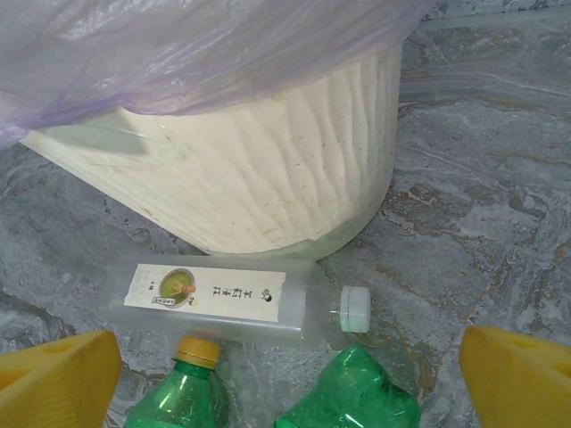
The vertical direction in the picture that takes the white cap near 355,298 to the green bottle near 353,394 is down.
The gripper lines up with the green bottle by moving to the right.
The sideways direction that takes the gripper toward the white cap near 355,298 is right.
